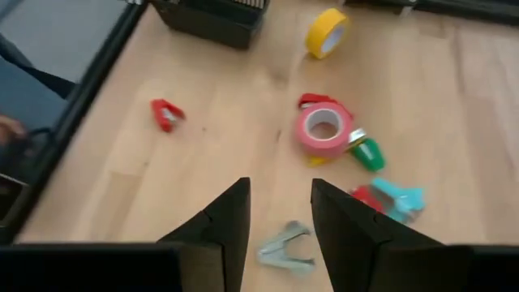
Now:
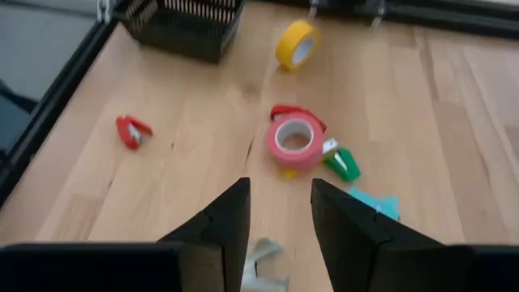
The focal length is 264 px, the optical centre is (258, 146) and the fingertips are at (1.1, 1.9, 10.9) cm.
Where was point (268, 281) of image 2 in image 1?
[296, 261]
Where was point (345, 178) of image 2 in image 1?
[370, 167]
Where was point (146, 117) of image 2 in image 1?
[179, 101]
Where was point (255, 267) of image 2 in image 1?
[284, 247]
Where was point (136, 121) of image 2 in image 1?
[170, 105]
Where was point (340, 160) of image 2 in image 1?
[365, 150]
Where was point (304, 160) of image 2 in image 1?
[331, 148]
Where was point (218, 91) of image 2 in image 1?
[246, 77]
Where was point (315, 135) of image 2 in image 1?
[342, 125]
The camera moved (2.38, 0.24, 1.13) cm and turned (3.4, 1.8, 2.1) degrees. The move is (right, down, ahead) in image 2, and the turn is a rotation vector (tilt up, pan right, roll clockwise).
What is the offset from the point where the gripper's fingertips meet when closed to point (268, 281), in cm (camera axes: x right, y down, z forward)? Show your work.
Same point in image 1: (296, 261)
Lens distortion: small
Corrected for the turn = (296, 261) rotated by (-3.4, -1.8, -2.1) degrees = (293, 278)
Shift in x = 293 - 268 = 25 px
Pixels from centre = 293 - 258 = 35 px
Depth = (focal length · move right - pixels from centre · move ahead) / shift = (264 · 2.38 - 35 · 1.13) / 25 = (628.32 - 39.55) / 25 = 588.77 / 25 = 23.6 cm
Right of the camera = (x - centre x) · depth / focal length = (268 - 258) · 23.6 / 264 = 0.9 cm
Down from the camera = (y - centre y) · depth / focal length = (281 - 146) · 23.6 / 264 = 12.1 cm
From the fingertips = (right, down, depth) - fingertips = (0.9, 12.1, 23.6) - (1.1, 1.9, 10.9) = (-0.2, 10.2, 12.7) cm
Is that point where the fingertips would close? no
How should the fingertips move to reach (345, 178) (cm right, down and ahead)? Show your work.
Same point in image 1: (370, 167)
Lens distortion: small
Corrected for the turn = (370, 167) rotated by (-3.4, -1.8, -2.1) degrees = (362, 179)
Shift in x = 362 - 345 = 17 px
Pixels from centre = 362 - 258 = 104 px
Depth = (focal length · move right - pixels from centre · move ahead) / shift = (264 · 2.38 - 104 · 1.13) / 17 = (628.32 - 117.52) / 17 = 510.8 / 17 = 30.0 cm
Right of the camera = (x - centre x) · depth / focal length = (345 - 258) · 30.0 / 264 = 9.9 cm
Down from the camera = (y - centre y) · depth / focal length = (178 - 146) · 30.0 / 264 = 3.6 cm
From the fingertips = (right, down, depth) - fingertips = (9.9, 3.6, 30.0) - (1.1, 1.9, 10.9) = (8.8, 1.7, 19.1) cm
Is that point where the fingertips would close? no
